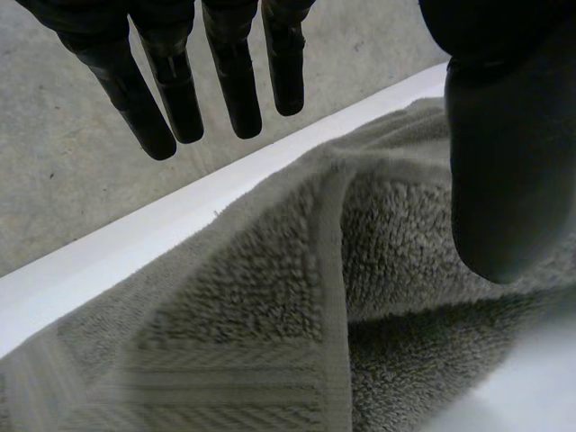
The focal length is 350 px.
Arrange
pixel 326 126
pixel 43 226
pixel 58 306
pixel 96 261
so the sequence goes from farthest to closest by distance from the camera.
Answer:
pixel 326 126 → pixel 43 226 → pixel 96 261 → pixel 58 306

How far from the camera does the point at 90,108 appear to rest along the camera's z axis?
0.518m

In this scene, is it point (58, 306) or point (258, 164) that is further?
point (258, 164)

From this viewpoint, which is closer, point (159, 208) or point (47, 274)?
point (47, 274)

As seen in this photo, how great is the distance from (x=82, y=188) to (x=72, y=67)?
17.4 centimetres

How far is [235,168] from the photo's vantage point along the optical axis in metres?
0.609

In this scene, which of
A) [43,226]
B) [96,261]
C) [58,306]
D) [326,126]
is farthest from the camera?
[326,126]

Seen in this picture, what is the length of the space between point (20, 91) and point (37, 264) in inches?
9.43

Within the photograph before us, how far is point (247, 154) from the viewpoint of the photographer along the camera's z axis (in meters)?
0.662

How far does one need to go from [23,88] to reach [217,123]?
0.276 m

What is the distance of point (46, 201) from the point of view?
0.512 meters

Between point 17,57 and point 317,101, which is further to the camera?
point 317,101

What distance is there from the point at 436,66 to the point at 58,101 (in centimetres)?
81.2

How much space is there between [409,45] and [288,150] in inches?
18.29

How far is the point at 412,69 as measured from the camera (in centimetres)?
84.4

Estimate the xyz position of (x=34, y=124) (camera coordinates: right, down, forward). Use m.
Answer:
(-0.355, -0.132, 0.488)

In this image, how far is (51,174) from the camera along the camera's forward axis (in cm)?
50.9

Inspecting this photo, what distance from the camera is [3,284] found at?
47.3 cm

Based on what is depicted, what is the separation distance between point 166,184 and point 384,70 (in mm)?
547

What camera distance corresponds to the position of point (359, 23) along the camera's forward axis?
0.739 metres

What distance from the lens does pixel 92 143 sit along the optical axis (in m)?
0.528

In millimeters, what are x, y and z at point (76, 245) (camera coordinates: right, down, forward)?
(-313, 39, 518)

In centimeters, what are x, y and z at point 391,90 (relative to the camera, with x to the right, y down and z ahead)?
(22.4, -28.2, 77.1)
